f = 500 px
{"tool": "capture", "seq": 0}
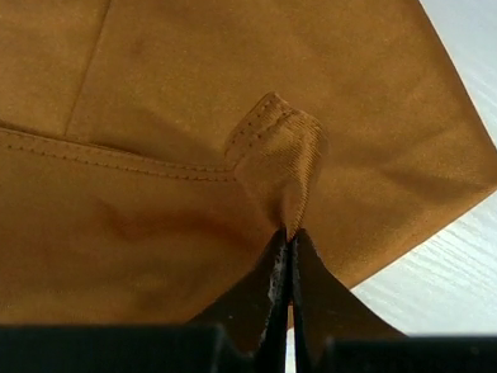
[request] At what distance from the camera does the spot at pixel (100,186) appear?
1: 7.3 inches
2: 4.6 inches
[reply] 1: 7.3 inches
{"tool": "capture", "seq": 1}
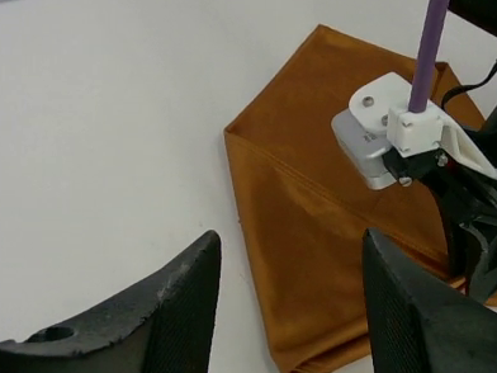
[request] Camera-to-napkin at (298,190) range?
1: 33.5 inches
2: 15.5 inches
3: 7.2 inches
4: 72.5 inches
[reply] 2: 15.5 inches
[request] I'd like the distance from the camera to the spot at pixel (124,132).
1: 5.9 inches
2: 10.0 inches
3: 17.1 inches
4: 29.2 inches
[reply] 3: 17.1 inches
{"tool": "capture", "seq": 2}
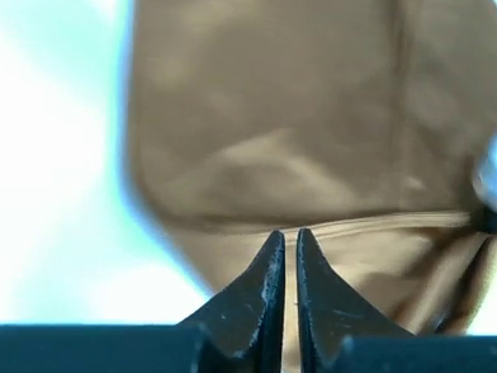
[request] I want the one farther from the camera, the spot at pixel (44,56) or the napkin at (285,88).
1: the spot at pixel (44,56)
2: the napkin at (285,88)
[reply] 2: the napkin at (285,88)
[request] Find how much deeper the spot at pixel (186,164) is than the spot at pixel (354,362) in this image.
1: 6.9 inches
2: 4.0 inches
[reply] 1: 6.9 inches
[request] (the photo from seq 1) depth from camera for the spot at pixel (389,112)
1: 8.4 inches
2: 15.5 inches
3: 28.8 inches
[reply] 1: 8.4 inches
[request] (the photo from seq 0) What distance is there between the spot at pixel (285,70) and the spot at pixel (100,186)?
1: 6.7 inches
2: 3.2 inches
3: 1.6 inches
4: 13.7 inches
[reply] 2: 3.2 inches
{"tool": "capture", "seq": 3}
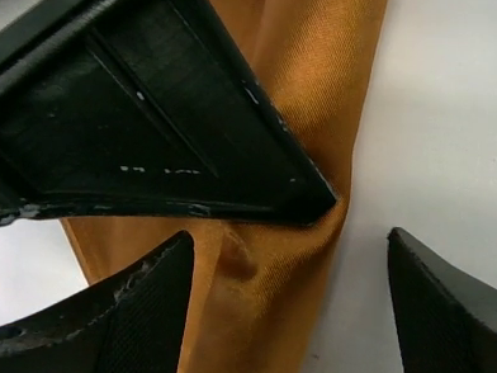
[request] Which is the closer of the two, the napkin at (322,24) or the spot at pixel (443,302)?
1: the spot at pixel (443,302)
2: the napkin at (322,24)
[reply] 1: the spot at pixel (443,302)
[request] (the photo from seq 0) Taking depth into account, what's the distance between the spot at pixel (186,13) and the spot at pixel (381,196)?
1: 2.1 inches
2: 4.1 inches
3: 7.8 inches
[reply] 2: 4.1 inches
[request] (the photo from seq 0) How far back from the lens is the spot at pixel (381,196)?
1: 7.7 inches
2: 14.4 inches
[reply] 1: 7.7 inches
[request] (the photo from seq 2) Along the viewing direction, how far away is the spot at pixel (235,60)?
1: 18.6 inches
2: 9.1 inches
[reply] 2: 9.1 inches
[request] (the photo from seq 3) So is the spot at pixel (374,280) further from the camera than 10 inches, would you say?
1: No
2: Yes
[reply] 1: No
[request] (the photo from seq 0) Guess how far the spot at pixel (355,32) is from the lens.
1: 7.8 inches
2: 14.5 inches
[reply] 1: 7.8 inches
